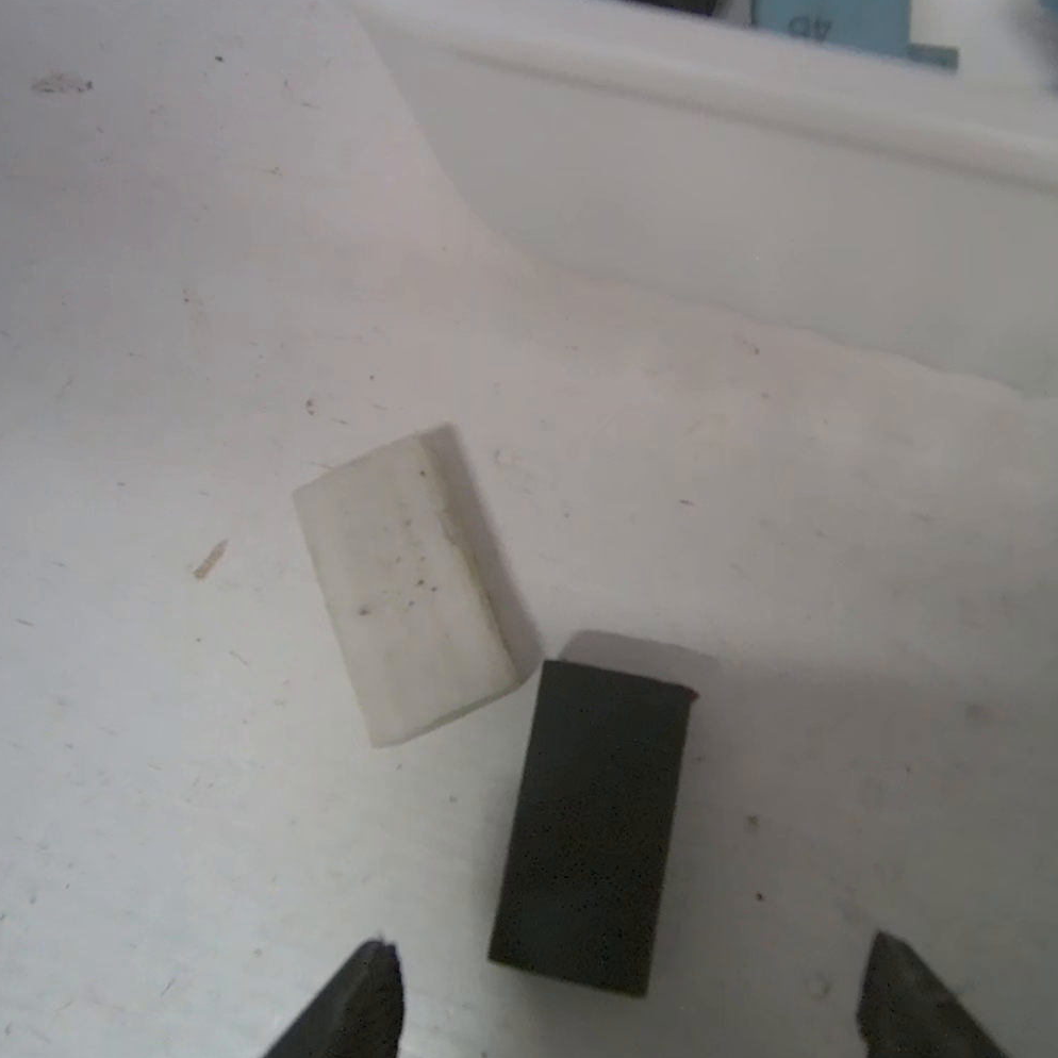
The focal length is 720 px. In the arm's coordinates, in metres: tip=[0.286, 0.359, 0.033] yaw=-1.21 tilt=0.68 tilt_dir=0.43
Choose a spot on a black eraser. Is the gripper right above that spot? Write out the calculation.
Black eraser: at (592, 826)
Where the gripper would land: (634, 950)
Error right in the image ≈ -0.007 m
Error up in the image ≈ 0.016 m
Image right, in the arm's axes = (cos(yaw), sin(yaw)) = (cos(-1.21), sin(-1.21)) = (0.353, -0.936)
Image up, in the arm's axes = (-sin(yaw), cos(yaw)) = (0.936, 0.353)
Move = error right · image right + error up · image up = -0.007 · (0.353, -0.936) + 0.016 · (0.936, 0.353) = (0.013, 0.012) m
Target = tip + move = (0.286, 0.359) + (0.013, 0.012) = (0.299, 0.371) m
Distance to move = √(0.013² + 0.012²) = 0.018 m
Lined up (within 0.02 m)? 0.018 < 0.02, so yes
